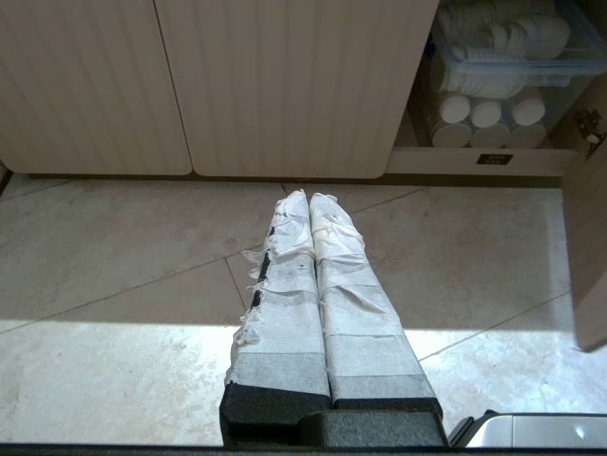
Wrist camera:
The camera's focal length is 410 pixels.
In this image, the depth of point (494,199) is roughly 99.5 cm.
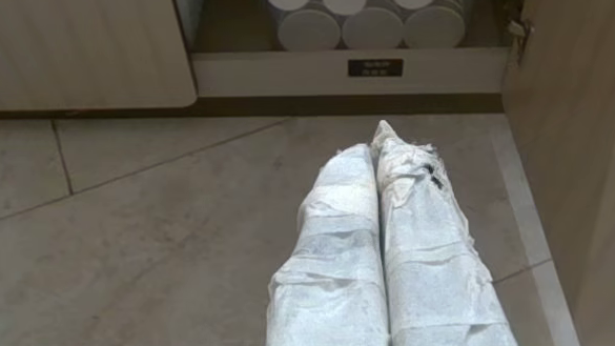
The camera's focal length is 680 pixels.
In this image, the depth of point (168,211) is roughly 88.5 cm.
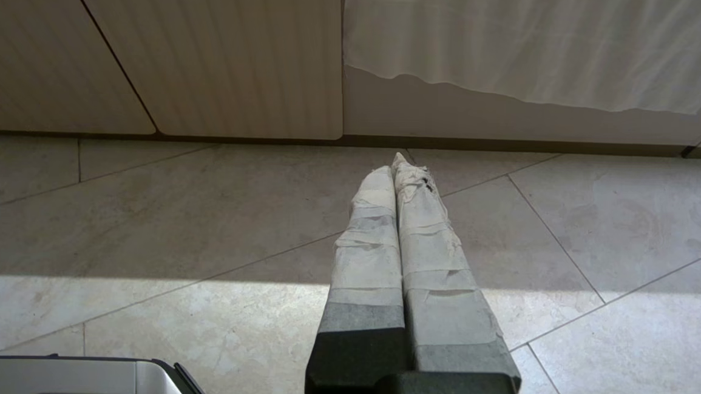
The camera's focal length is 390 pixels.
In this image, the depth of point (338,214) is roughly 85.2 cm.
